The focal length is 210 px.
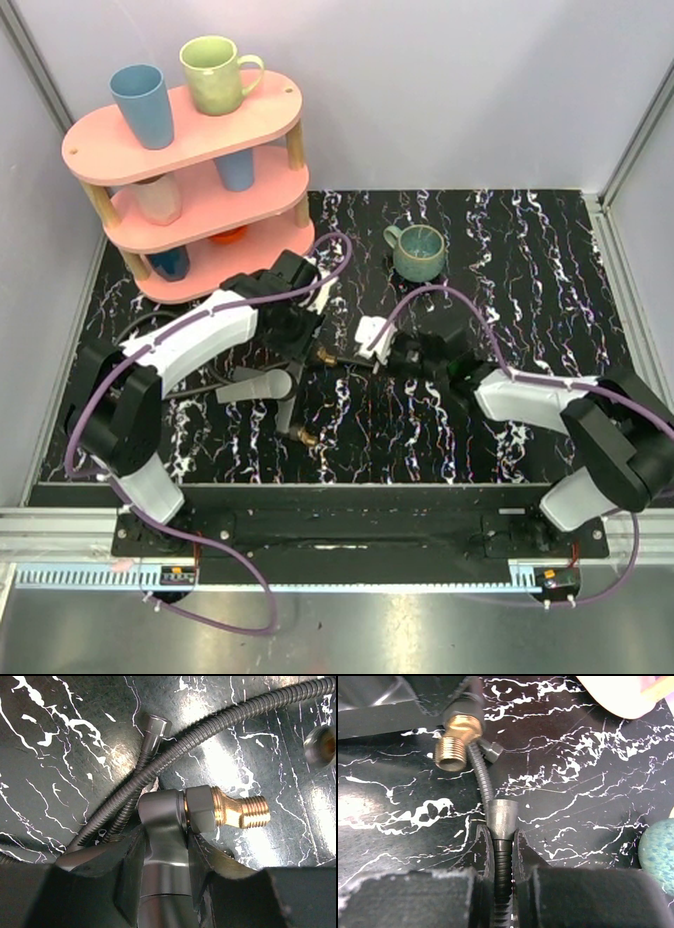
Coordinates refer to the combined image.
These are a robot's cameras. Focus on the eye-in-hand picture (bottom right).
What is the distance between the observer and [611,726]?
0.35 meters

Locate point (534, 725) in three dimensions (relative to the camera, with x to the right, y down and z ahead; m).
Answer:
(0.038, -0.110, 0.288)

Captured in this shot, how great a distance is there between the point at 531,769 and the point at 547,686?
0.15 m

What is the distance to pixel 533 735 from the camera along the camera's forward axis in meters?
0.28

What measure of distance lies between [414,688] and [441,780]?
104 mm

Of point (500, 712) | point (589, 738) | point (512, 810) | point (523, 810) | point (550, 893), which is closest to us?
point (550, 893)

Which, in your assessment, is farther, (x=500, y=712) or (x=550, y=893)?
(x=500, y=712)

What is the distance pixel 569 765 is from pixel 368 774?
0.803ft

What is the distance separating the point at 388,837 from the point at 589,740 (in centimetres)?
30.2

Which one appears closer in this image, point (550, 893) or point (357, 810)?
point (550, 893)

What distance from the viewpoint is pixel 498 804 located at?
130mm

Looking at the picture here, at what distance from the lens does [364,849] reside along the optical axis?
0.596 ft

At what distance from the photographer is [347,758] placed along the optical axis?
194 mm

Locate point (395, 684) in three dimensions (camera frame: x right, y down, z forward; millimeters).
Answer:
(-82, -87, 147)

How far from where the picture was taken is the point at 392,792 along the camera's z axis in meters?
0.20

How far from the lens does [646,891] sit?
0.03 meters

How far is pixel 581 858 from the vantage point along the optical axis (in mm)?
263
